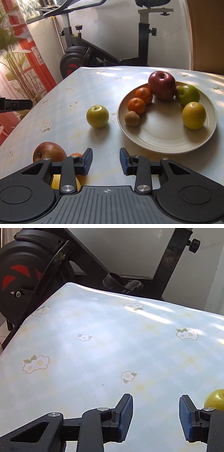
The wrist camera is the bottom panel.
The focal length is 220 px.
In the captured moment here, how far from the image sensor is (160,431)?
0.255m

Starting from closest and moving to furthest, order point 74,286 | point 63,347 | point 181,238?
point 63,347 → point 74,286 → point 181,238

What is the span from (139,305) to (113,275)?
0.255 meters

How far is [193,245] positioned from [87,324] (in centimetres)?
54.7

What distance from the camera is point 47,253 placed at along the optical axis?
0.824m

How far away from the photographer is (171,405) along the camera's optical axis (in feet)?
0.938

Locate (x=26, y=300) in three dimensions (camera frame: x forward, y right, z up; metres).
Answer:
(0.958, -0.397, 0.179)

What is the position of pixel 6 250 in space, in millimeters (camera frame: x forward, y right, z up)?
(837, -477, 383)

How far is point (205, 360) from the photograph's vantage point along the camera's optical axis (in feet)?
1.177

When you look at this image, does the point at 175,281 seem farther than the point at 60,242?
Yes

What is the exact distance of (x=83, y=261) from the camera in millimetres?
837

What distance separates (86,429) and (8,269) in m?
0.998

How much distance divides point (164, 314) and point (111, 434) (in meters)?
0.401

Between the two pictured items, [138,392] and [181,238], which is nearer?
[138,392]

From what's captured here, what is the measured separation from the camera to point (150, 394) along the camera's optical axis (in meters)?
0.302

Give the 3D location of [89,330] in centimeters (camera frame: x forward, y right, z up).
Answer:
(41.3, -4.1, 1.8)

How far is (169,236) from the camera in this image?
38.25 inches

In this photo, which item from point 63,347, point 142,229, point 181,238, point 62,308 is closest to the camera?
point 63,347

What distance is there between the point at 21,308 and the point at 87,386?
0.816 meters

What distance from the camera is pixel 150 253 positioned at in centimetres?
104.5

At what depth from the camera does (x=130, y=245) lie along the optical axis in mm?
1041

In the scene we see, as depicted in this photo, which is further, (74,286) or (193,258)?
(193,258)

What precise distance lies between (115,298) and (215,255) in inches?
29.63
